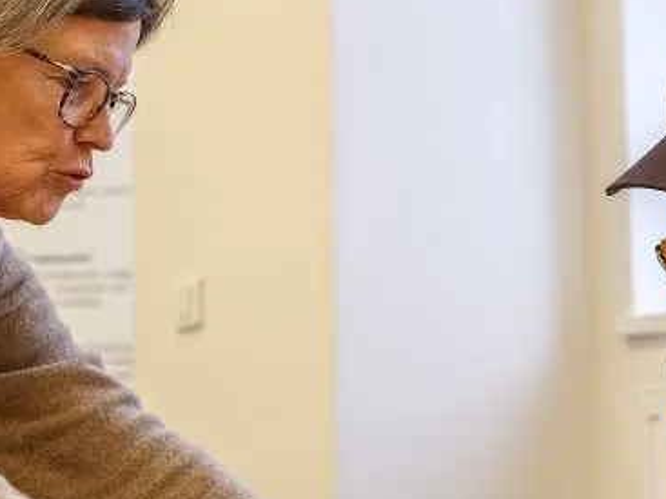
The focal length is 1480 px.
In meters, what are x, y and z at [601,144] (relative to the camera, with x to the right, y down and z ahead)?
(0.53, -0.21, 2.94)

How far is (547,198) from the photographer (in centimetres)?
293

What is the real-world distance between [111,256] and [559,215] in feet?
5.41

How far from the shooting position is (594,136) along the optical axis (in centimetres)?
296

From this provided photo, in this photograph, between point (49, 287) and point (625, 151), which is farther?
point (49, 287)

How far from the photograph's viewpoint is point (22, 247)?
4.23 meters

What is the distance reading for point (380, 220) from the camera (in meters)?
2.75

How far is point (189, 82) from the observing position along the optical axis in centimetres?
310

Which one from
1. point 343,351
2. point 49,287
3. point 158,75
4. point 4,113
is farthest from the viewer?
point 49,287

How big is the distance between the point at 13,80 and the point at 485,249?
1.77 meters

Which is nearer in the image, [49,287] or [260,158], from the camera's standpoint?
[260,158]

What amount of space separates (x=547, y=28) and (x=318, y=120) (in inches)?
21.2

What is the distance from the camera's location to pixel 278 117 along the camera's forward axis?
9.30 feet

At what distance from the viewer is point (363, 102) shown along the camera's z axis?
275 cm

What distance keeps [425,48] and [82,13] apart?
1.69m

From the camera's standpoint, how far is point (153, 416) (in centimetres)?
138

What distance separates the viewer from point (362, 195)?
2725 mm

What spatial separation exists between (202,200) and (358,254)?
1.51 feet

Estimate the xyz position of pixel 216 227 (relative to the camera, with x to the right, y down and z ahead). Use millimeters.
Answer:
(-235, -44, 2989)

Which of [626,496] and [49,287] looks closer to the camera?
[626,496]

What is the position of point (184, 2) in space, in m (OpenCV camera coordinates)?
(-0.31, -0.51, 3.09)

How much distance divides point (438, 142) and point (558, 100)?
0.29m

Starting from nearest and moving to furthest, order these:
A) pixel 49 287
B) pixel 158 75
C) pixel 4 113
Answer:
pixel 4 113 → pixel 158 75 → pixel 49 287
